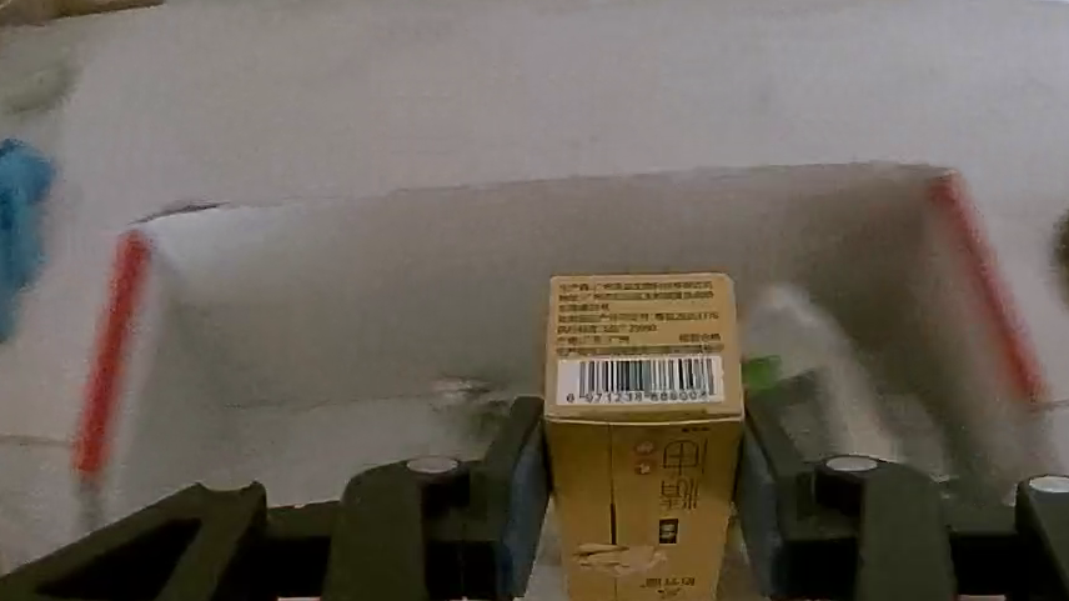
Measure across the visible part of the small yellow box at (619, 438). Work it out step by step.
Actual span ~ 2.7 cm
Edges: (547, 438), (741, 438)
Span in the image = 741 - 547 = 194 px
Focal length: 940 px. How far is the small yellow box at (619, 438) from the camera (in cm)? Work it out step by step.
Distance = focal length * actual span / span in the image = 940 * 2.7 / 194 = 13.1 cm
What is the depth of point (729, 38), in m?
0.530
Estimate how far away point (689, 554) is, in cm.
14.7
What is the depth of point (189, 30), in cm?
52.3
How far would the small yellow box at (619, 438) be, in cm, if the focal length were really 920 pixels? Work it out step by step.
Distance = focal length * actual span / span in the image = 920 * 2.7 / 194 = 12.8 cm
